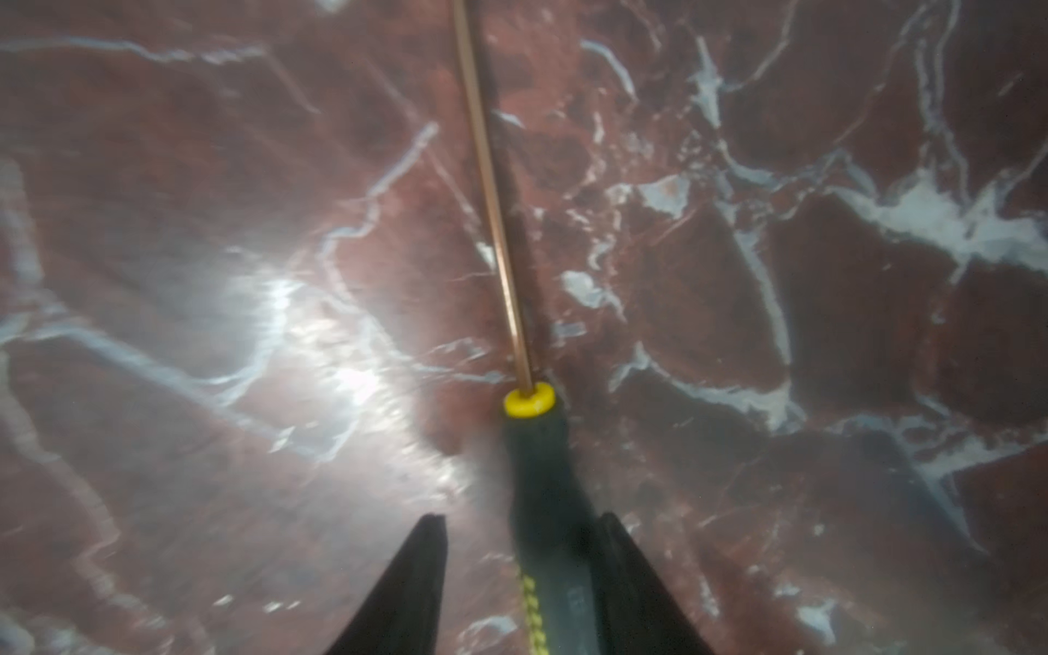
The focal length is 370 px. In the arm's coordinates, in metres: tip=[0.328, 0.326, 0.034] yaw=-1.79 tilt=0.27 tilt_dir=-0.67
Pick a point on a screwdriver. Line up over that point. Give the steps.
Screwdriver: pixel (543, 482)
Going straight down, the gripper lands at: (509, 478)
Gap right in the image ≈ 0.010 m
Gap up in the image ≈ -0.001 m
Image right, in the arm's axes = (cos(yaw), sin(yaw)) = (cos(-1.79), sin(-1.79)) = (-0.217, -0.976)
Image up, in the arm's axes = (-sin(yaw), cos(yaw)) = (0.976, -0.217)
Move = gap right · image right + gap up · image up = 0.010 · (-0.217, -0.976) + (-0.001) · (0.976, -0.217) = (-0.003, -0.010) m
New position = tip + move = (0.328, 0.326) + (-0.003, -0.010) = (0.325, 0.316) m
Length of the move = √((-0.003)² + (-0.010)²) = 0.010 m
Lined up already (within 0.02 m)? 0.010 < 0.02, so yes
